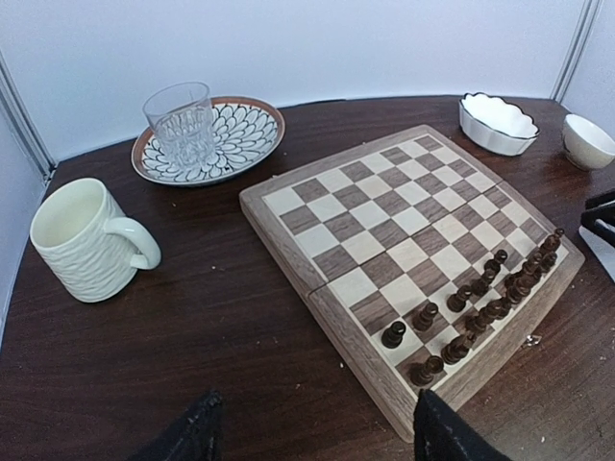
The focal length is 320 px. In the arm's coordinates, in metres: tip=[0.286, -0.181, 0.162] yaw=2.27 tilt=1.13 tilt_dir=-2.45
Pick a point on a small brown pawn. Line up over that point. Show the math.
Small brown pawn: at (421, 374)
Where the gripper would land: (315, 443)
Error right in the picture ≈ 0.074 m
Error up in the picture ≈ 0.044 m
Picture right, in the arm's axes = (cos(yaw), sin(yaw)) = (cos(2.27), sin(2.27)) = (-0.644, 0.765)
Picture up, in the arm's axes = (-sin(yaw), cos(yaw)) = (-0.765, -0.644)
Move = error right · picture right + error up · picture up = 0.074 · (-0.644, 0.765) + 0.044 · (-0.765, -0.644) = (-0.081, 0.028) m
Goal = tip + move = (0.286, -0.181) + (-0.081, 0.028) = (0.205, -0.153) m
Distance to move = √((-0.081)² + 0.028²) = 0.086 m
Lined up before the move (within 0.02 m)? 0.086 ≥ 0.02, so no
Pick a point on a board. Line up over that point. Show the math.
Board: at (379, 228)
Where the gripper would land: (315, 443)
Error right in the picture ≈ 0.058 m
Error up in the picture ≈ 0.187 m
Picture right, in the arm's axes = (cos(yaw), sin(yaw)) = (cos(2.27), sin(2.27)) = (-0.644, 0.765)
Picture up, in the arm's axes = (-sin(yaw), cos(yaw)) = (-0.765, -0.644)
Move = error right · picture right + error up · picture up = 0.058 · (-0.644, 0.765) + 0.187 · (-0.765, -0.644) = (-0.180, -0.076) m
Goal = tip + move = (0.286, -0.181) + (-0.180, -0.076) = (0.106, -0.257) m
Distance to move = √((-0.180)² + (-0.076)²) = 0.195 m
Lined up before the move (within 0.02 m)? 0.195 ≥ 0.02, so no
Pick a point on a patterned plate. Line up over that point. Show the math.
Patterned plate: at (248, 127)
Where the gripper would land: (315, 443)
Error right in the picture ≈ -0.100 m
Error up in the picture ≈ 0.387 m
Picture right, in the arm's axes = (cos(yaw), sin(yaw)) = (cos(2.27), sin(2.27)) = (-0.644, 0.765)
Picture up, in the arm's axes = (-sin(yaw), cos(yaw)) = (-0.765, -0.644)
Move = error right · picture right + error up · picture up = -0.100 · (-0.644, 0.765) + 0.387 · (-0.765, -0.644) = (-0.232, -0.326) m
Goal = tip + move = (0.286, -0.181) + (-0.232, -0.326) = (0.054, -0.507) m
Distance to move = √((-0.232)² + (-0.326)²) = 0.400 m
Lined up before the move (within 0.02 m)? 0.400 ≥ 0.02, so no
